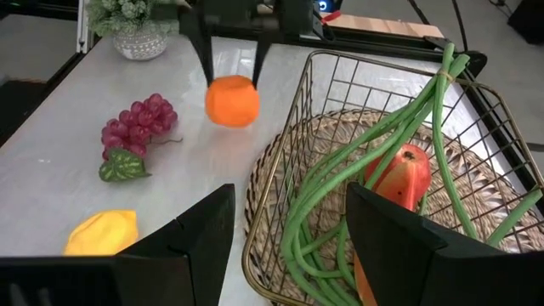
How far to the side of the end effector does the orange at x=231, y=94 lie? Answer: Left 6.2 cm.
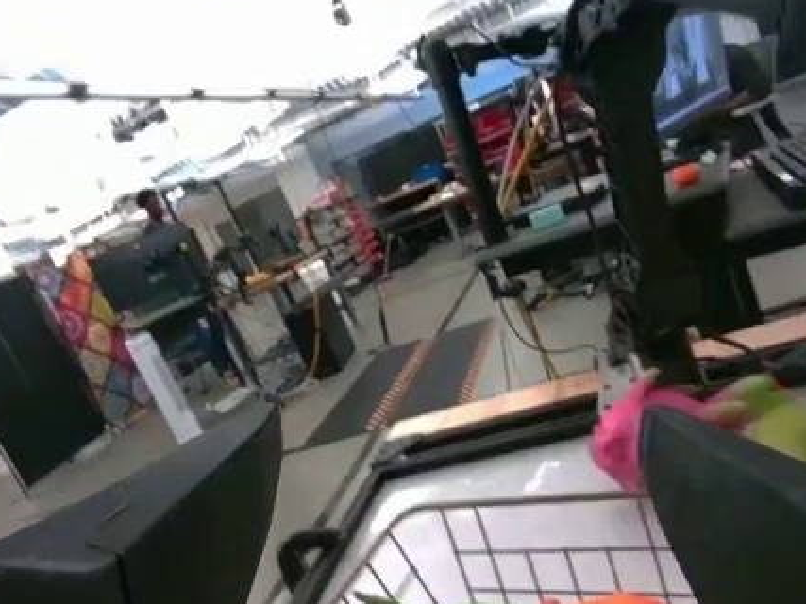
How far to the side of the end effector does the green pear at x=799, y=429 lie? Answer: Right 26.3 cm.
